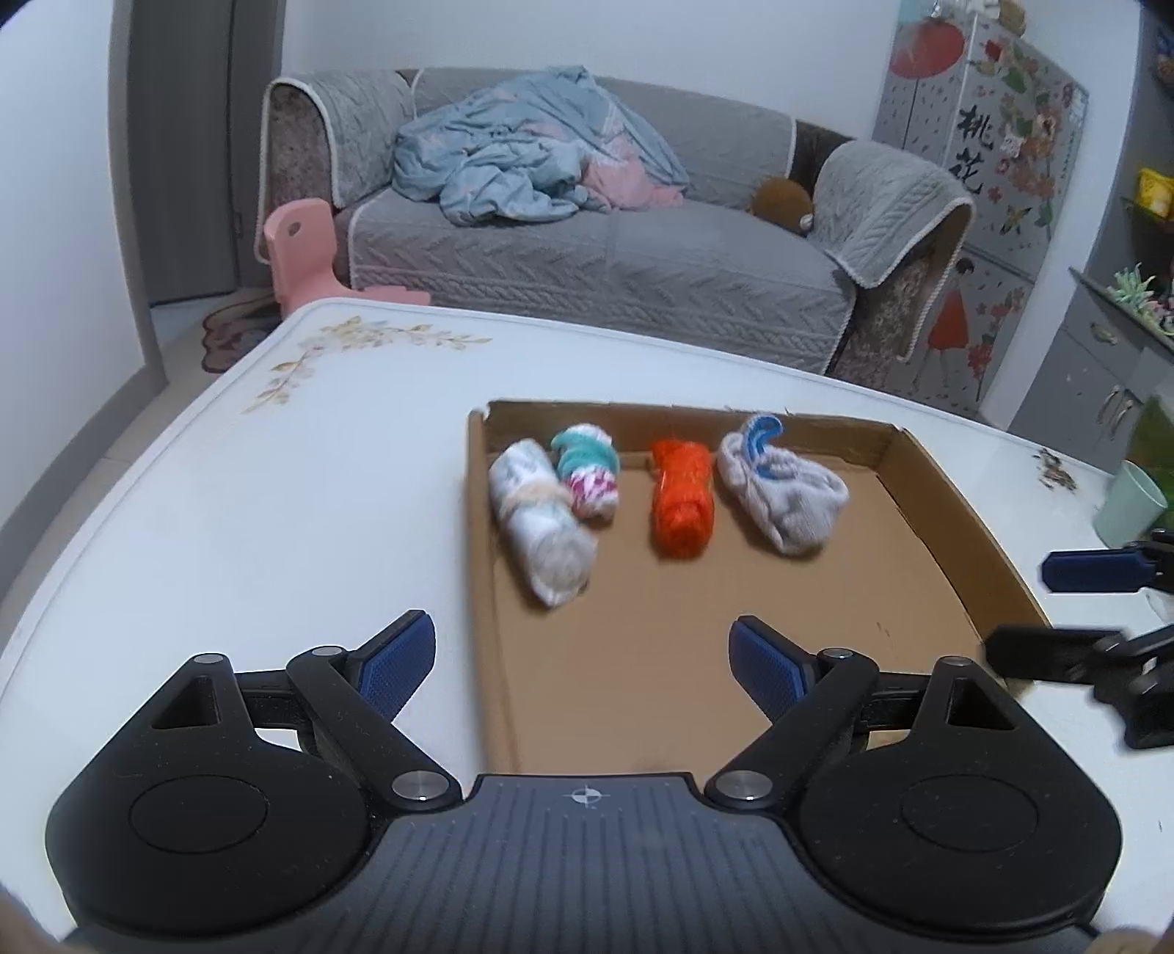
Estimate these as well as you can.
the orange roll at (x=683, y=500) width (real)	3.5cm.
more distant: the box or the white roll at (x=540, y=525)	The box.
distance the table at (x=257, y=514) to the box at (x=947, y=507)	46.6cm.
distance camera to the orange roll at (x=683, y=500)	30.1cm.
